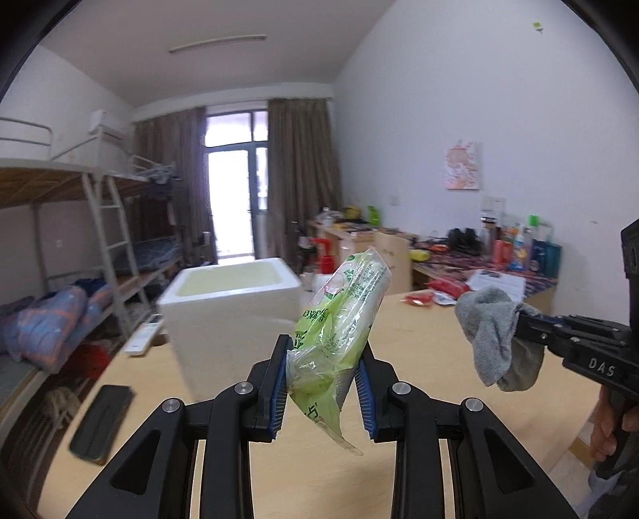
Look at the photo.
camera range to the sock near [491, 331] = 14.4 cm
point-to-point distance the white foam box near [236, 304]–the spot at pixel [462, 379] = 34.5 cm
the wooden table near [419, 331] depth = 46.9 cm
